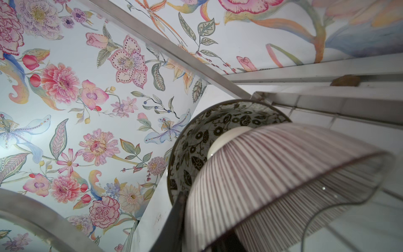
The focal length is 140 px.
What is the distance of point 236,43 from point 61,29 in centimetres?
57.8

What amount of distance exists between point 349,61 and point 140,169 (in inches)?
27.96

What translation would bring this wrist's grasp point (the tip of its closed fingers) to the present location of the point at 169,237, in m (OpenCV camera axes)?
(-0.012, -0.005, -0.036)

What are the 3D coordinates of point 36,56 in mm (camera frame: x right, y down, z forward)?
(-539, -200, 470)

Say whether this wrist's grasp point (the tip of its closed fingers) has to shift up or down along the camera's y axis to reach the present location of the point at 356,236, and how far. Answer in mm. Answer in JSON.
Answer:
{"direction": "down", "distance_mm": 27}

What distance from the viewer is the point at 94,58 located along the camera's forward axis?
509 mm

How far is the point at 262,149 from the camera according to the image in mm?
62

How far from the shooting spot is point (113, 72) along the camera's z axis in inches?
21.03

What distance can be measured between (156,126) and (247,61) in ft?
1.454

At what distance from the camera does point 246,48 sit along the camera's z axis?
28.4 cm

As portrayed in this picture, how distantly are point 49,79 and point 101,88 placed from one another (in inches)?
6.34

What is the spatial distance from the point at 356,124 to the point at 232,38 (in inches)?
9.62

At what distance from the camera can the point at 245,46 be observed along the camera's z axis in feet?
0.931

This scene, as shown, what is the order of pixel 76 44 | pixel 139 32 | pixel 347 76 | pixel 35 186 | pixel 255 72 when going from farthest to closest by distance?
pixel 35 186
pixel 76 44
pixel 255 72
pixel 347 76
pixel 139 32

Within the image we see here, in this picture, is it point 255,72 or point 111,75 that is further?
point 111,75

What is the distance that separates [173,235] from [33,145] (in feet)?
2.516

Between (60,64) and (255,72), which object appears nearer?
(255,72)

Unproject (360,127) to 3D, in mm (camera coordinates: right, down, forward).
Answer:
(113, 4, 97)

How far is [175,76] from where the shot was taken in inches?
23.28

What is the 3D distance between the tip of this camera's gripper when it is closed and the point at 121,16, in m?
0.153

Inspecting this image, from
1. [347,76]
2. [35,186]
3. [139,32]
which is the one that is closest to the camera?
[139,32]

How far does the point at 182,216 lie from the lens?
72mm

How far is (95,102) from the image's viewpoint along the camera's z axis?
0.544 m

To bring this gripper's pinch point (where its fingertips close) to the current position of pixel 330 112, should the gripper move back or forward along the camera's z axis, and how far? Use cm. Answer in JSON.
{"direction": "forward", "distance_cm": 1.9}

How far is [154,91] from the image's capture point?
58.6 centimetres

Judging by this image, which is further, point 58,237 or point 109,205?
point 109,205

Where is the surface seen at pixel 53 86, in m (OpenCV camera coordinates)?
(-0.513, -0.113, 0.501)
